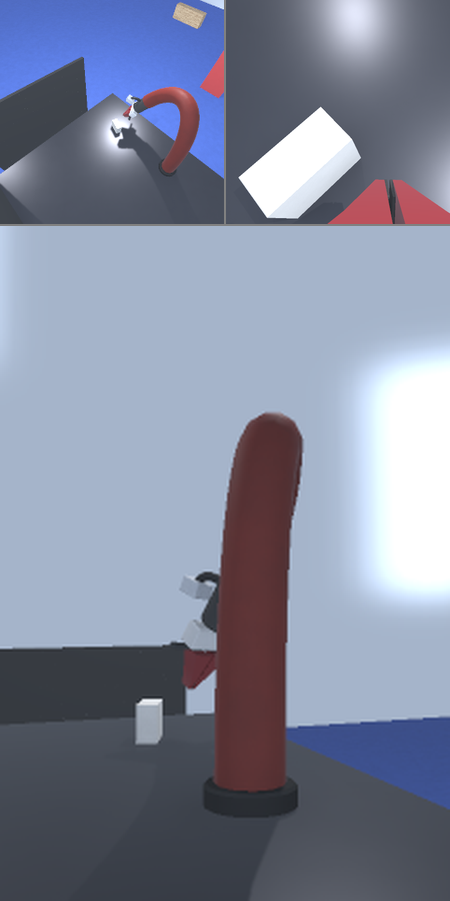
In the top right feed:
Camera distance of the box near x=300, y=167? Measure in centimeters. About 15.7 centimeters
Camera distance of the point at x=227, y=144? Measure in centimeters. About 23.2 centimeters
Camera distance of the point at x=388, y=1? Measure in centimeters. About 25.9 centimeters
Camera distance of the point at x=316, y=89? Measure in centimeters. About 23.6 centimeters
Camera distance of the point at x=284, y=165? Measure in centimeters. About 15.9 centimeters
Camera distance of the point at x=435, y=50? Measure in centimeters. About 22.9 centimeters
